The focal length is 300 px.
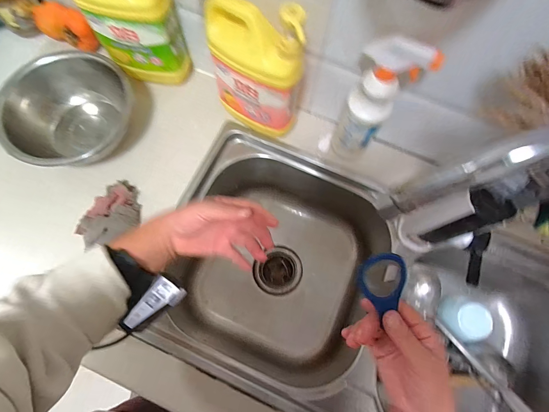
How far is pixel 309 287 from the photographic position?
0.644 m

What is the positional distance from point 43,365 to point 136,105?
474 mm

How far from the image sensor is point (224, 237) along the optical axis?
38.4cm

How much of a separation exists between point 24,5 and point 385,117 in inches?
27.81

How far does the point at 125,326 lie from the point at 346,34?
0.450 meters

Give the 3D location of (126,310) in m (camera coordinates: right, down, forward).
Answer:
(-0.162, 0.115, 0.328)

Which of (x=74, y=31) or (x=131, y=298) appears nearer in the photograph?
(x=131, y=298)

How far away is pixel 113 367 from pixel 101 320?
190 mm

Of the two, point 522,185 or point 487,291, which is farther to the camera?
point 487,291

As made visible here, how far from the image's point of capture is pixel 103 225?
47.3 centimetres

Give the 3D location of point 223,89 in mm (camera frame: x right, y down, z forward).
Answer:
(-88, -200, 514)

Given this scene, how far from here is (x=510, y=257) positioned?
22.34 inches

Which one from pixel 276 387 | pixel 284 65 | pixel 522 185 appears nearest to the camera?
pixel 522 185

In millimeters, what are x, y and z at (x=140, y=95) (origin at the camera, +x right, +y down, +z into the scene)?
(-264, -218, 591)

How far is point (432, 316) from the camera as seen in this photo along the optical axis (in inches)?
23.69

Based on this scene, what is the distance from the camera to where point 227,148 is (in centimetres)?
57.7

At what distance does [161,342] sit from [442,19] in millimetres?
553

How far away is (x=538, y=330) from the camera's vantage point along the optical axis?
21.11 inches

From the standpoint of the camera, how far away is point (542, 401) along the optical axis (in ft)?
1.663

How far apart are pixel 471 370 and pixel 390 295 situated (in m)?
0.406

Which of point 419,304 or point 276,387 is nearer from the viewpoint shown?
point 276,387

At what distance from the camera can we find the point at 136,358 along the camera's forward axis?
466 millimetres

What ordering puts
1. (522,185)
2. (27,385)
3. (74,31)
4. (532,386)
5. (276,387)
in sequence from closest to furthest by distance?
(27,385), (522,185), (276,387), (532,386), (74,31)
